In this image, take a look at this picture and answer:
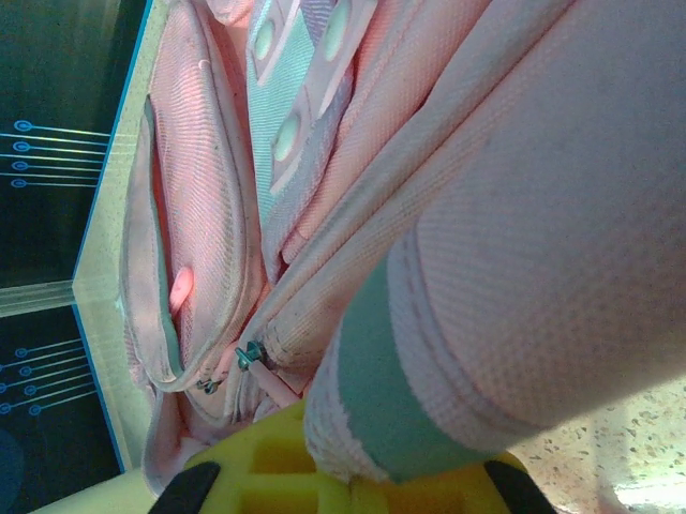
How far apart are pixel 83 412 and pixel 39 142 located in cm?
49.9

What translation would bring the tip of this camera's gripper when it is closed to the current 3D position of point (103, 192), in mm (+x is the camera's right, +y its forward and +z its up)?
(-344, 498, 133)

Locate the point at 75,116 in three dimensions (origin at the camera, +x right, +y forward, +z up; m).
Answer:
(-0.342, 0.528, 0.185)

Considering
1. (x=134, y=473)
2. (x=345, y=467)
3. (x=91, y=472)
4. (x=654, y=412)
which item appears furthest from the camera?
(x=91, y=472)

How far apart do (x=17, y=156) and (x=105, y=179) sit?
0.341ft

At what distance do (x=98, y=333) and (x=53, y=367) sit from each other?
160 millimetres

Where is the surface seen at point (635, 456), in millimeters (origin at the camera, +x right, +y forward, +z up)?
(114, 163, -77)

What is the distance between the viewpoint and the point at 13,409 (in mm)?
713

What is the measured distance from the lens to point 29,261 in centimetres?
73.8

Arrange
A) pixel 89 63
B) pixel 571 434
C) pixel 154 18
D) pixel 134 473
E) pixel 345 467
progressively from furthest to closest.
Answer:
pixel 134 473 → pixel 89 63 → pixel 154 18 → pixel 571 434 → pixel 345 467

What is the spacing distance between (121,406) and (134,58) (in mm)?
515

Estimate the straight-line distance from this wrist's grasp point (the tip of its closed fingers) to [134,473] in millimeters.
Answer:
616

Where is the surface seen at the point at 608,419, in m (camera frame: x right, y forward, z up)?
(0.107, 0.168, -0.064)

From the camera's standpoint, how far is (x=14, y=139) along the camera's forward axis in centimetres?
52.0

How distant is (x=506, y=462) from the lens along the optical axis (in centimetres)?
6.3

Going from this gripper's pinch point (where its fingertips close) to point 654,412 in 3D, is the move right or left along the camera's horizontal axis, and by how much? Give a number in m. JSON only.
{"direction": "right", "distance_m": 0.116}

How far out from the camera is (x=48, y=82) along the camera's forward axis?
1.565ft

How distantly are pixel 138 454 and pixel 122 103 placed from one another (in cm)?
50.9

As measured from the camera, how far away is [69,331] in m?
0.82

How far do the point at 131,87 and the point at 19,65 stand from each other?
0.11 metres

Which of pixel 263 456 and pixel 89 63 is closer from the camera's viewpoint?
pixel 263 456

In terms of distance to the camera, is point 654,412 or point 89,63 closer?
point 654,412

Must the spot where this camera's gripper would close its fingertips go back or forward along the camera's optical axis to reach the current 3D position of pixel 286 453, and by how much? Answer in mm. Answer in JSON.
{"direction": "back", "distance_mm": 22}

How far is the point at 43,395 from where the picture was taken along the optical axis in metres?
0.75

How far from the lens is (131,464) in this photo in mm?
670

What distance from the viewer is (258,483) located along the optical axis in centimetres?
5.9

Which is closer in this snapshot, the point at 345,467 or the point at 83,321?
the point at 345,467
